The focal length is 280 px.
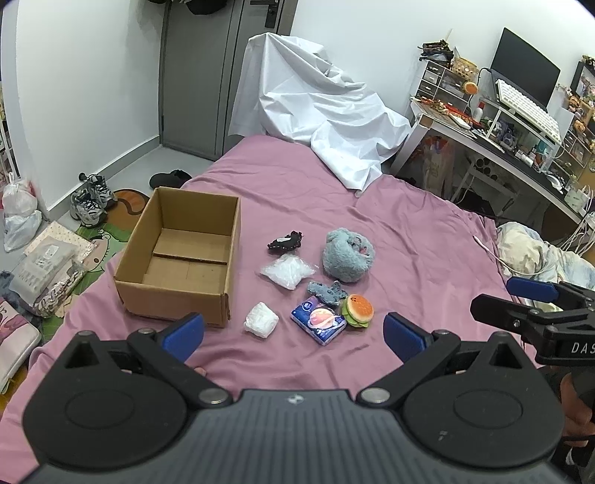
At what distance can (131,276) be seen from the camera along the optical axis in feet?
1.148

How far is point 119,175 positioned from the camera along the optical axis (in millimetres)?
1300

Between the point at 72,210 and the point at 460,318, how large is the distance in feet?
4.925

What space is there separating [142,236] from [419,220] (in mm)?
620

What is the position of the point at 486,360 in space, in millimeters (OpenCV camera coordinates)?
(58, 34, 64)

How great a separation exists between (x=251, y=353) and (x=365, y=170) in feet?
1.945

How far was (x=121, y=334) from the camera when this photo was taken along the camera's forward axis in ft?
1.086

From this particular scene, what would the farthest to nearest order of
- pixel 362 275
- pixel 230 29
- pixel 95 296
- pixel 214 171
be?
pixel 230 29, pixel 214 171, pixel 362 275, pixel 95 296

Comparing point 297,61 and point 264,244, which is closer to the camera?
point 264,244

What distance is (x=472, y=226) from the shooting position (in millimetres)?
712

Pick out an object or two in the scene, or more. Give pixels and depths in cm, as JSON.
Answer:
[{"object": "bed", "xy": [409, 231], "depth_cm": 60.8}, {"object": "cardboard box", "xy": [178, 260], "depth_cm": 44.5}]

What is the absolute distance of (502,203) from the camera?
100.8 centimetres

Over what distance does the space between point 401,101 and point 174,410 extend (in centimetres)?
129.6

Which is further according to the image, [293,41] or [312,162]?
[293,41]

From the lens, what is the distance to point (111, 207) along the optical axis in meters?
1.101

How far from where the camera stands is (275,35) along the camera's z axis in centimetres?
73.0

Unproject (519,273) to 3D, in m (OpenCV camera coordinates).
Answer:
(0.603, 0.066, 0.558)

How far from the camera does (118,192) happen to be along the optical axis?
1.190m
